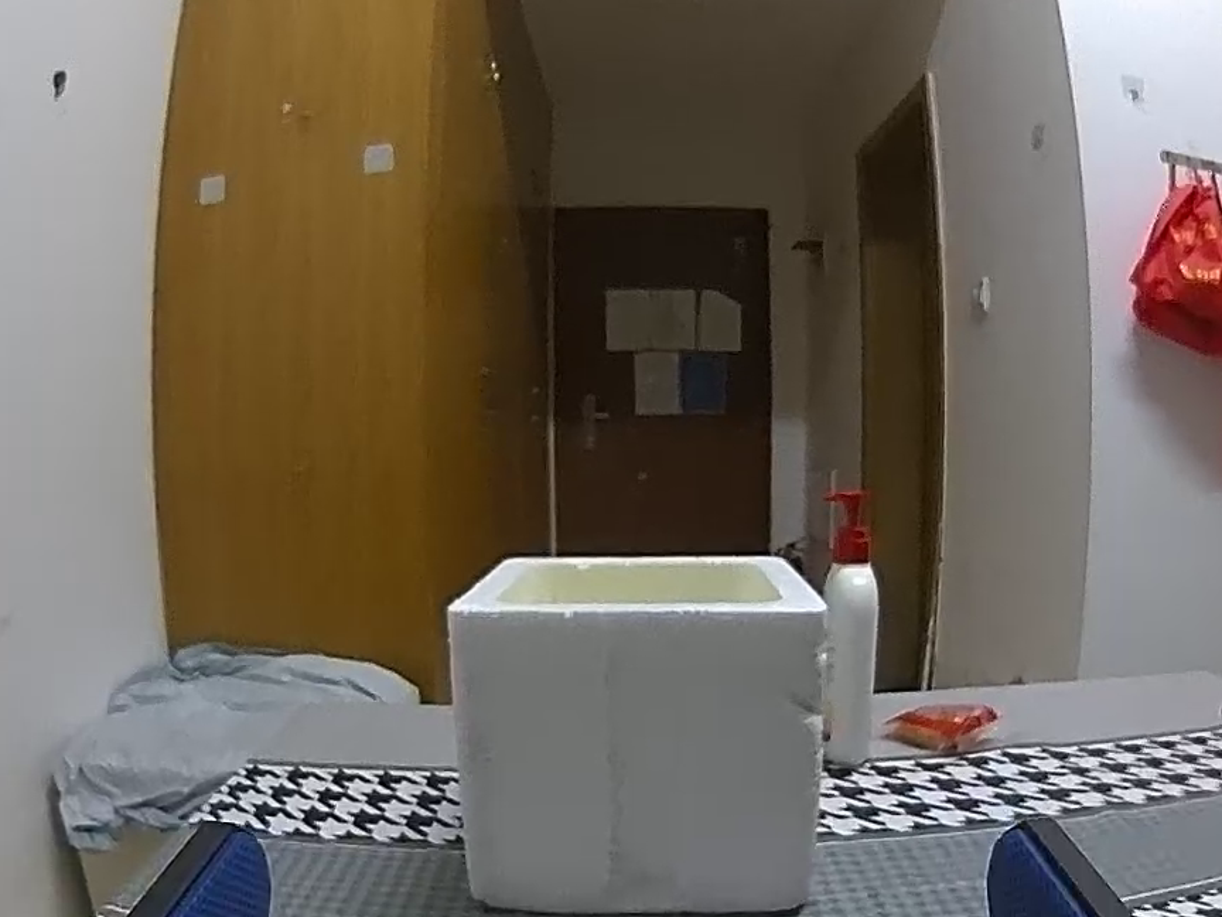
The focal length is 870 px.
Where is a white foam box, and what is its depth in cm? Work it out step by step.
Position in the image: (638, 708)
Edges: (457, 735), (821, 735)
Size in pixels = 821 - 457 = 364 px
Physical size ~ 17.6 cm
Distance from the camera = focal length * physical size / size in pixels = 870 * 17.6 / 364 = 42.1 cm
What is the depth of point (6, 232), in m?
1.05
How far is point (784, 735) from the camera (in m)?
0.41
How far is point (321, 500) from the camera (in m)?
1.63
